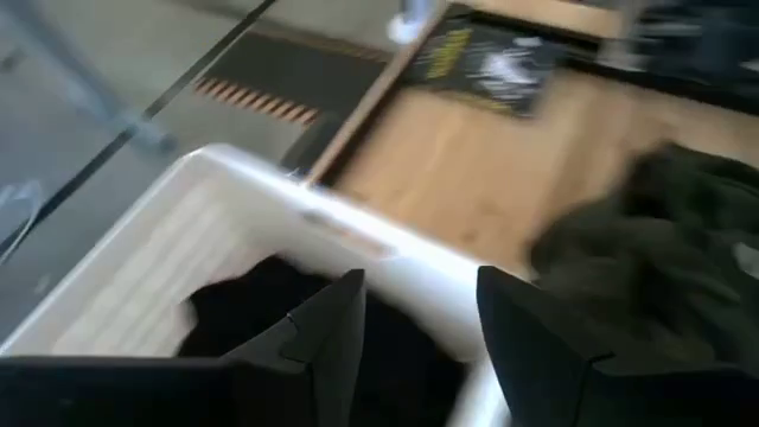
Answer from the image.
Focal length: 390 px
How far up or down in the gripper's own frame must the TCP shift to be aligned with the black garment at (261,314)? Move 0.164 meters down.
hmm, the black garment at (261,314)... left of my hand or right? Hmm, left.
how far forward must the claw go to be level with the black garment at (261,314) Roughly 0.226 meters.
